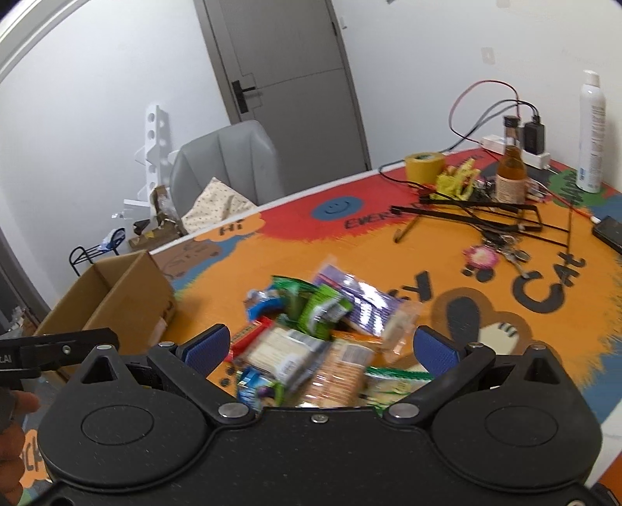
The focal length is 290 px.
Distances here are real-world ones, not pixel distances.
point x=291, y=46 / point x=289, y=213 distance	1.68 m.
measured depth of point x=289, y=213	0.57 m.
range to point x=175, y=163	1.08 m.
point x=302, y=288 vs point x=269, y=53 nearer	Point x=302, y=288.
